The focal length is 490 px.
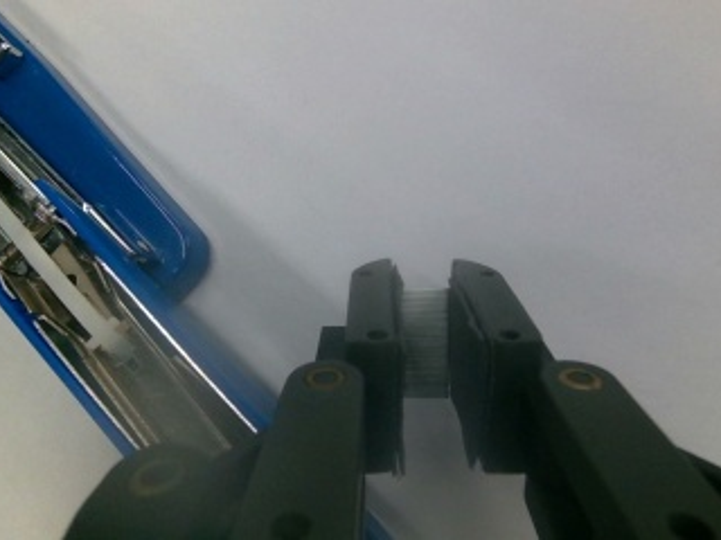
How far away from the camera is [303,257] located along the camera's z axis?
0.14m

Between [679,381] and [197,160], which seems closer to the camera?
[679,381]

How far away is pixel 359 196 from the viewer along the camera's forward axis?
0.14m

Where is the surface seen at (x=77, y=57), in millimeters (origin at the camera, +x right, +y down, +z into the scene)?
(-90, -68, 158)

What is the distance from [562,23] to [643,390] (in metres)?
0.10

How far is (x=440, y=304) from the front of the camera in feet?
0.30

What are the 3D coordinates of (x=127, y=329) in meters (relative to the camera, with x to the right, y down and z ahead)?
(-0.048, 0.012, 0.103)

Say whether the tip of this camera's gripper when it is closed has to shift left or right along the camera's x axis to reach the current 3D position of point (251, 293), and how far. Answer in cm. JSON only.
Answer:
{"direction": "left", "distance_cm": 4.3}

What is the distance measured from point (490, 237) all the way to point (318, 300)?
4.9 cm

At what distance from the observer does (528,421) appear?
69 millimetres

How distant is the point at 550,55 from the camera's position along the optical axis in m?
0.13

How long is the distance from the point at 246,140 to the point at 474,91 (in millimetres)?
67

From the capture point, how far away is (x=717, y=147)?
0.12 m

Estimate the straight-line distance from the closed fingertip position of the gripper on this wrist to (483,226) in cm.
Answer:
3.2

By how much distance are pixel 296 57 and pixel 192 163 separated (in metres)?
0.04

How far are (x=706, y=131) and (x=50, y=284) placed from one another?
0.16 m

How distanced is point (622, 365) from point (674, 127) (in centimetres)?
6.5

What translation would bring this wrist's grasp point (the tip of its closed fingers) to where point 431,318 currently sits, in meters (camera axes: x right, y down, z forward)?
(0.001, 0.003, -0.020)

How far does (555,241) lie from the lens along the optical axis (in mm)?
126

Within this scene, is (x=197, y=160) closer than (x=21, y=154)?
No

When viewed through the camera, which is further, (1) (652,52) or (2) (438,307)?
(1) (652,52)

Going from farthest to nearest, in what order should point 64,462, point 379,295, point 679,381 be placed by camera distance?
point 64,462 > point 679,381 > point 379,295

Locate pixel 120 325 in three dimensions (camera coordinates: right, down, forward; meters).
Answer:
(-0.050, 0.012, 0.104)

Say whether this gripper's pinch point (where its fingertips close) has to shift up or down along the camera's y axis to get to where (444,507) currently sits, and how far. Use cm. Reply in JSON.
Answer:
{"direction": "down", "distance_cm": 5.2}

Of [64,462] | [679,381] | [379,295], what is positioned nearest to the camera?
[379,295]

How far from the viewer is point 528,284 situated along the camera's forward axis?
0.12 meters

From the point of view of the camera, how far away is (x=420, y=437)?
0.404 ft
